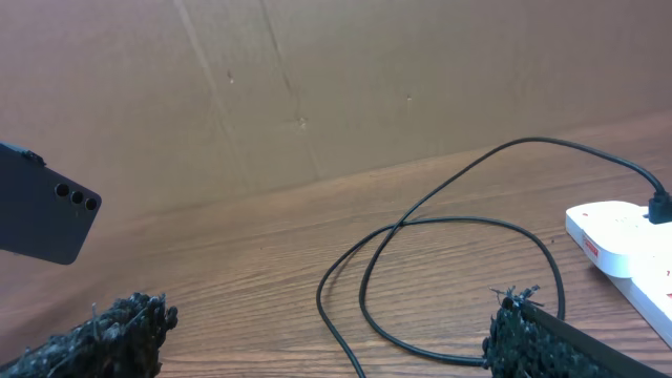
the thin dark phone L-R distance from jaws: Left by 255mm
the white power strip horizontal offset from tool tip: Right by 226mm
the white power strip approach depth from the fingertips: 149mm
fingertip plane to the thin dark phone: 195mm
